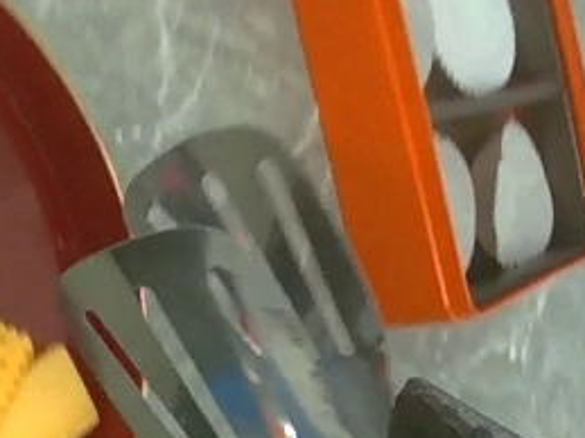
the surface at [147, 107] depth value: 44 centimetres
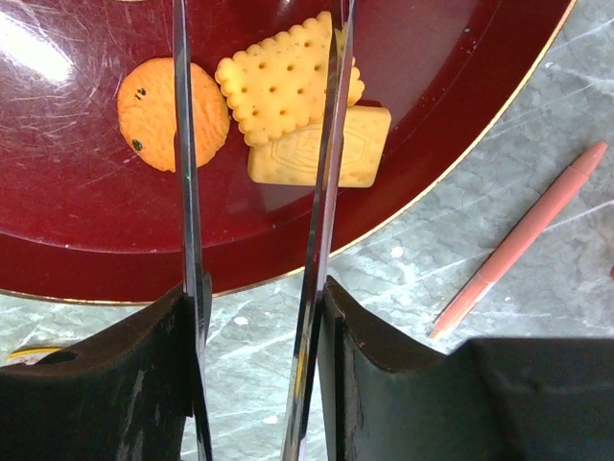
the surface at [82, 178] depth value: 16 centimetres
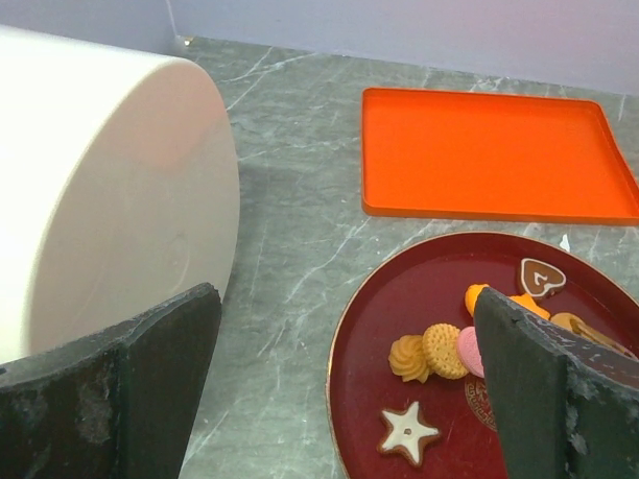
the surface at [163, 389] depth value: 11 centimetres
